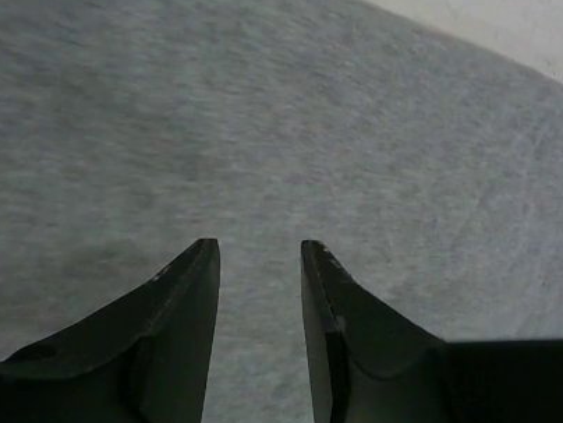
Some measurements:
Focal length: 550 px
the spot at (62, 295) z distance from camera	177mm
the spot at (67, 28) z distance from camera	169mm
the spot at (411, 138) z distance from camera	258mm
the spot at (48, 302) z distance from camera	175mm
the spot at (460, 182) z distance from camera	281mm
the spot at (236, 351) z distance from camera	216mm
